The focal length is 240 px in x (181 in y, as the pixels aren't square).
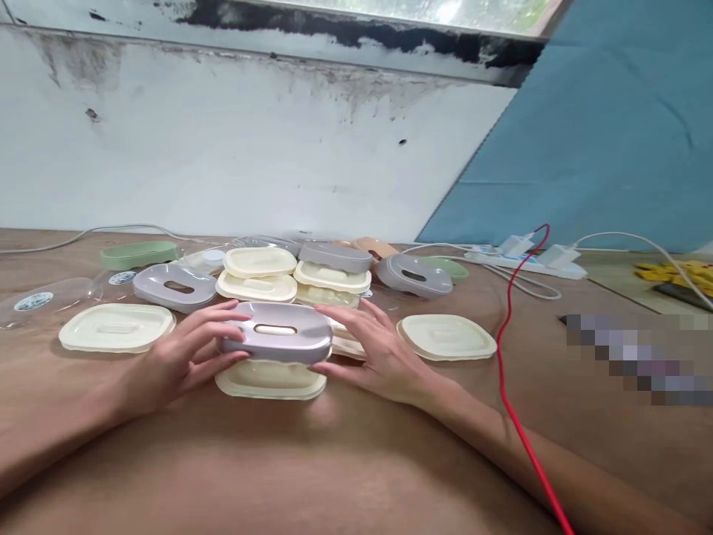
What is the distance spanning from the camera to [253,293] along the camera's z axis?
1.145 ft

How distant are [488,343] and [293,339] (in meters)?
0.31

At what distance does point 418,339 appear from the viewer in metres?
0.39

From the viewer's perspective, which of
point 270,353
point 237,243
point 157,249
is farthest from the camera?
point 237,243

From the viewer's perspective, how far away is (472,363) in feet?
1.29

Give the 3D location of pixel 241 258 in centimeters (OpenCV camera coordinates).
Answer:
(-20.1, -2.1, 38.1)

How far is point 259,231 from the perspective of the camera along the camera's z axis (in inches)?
21.51

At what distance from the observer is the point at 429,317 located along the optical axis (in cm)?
43.3

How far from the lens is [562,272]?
0.73m

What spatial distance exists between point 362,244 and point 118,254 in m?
0.48

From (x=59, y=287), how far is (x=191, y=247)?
22.9cm

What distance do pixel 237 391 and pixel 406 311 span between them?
12.26 inches

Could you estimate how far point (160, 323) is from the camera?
0.902 feet

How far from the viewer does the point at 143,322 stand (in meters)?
0.27

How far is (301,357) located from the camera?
0.25 meters

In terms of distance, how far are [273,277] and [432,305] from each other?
29.6 cm

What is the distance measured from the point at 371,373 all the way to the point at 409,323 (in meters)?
0.17

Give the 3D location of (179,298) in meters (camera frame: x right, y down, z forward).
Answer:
(-0.263, 0.064, 0.298)

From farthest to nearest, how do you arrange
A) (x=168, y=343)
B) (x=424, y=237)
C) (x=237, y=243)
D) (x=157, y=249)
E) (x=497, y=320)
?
(x=424, y=237)
(x=497, y=320)
(x=237, y=243)
(x=157, y=249)
(x=168, y=343)

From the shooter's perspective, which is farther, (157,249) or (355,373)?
(157,249)

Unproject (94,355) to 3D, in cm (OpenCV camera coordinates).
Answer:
(-32.7, 15.0, 21.8)

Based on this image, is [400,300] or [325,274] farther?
[400,300]

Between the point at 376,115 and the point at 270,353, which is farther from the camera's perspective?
the point at 376,115
